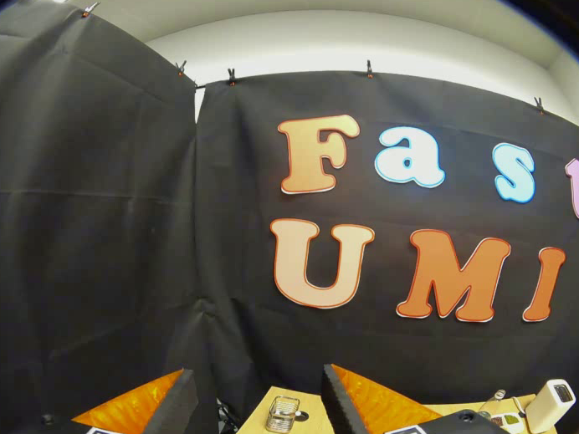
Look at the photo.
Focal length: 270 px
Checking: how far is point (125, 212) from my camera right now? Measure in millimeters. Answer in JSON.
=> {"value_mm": 611}
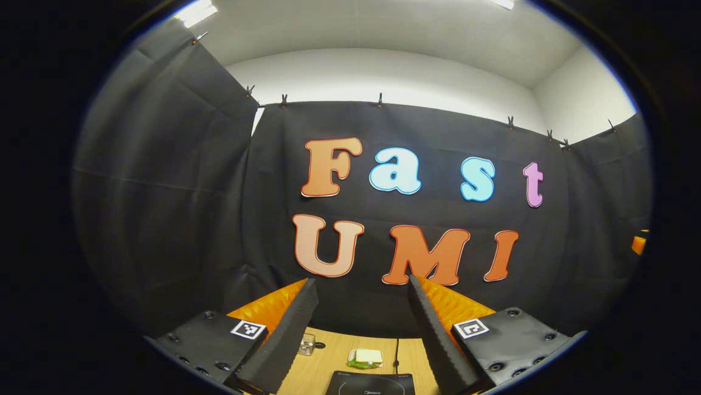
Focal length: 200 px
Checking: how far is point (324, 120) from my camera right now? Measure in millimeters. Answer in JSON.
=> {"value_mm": 912}
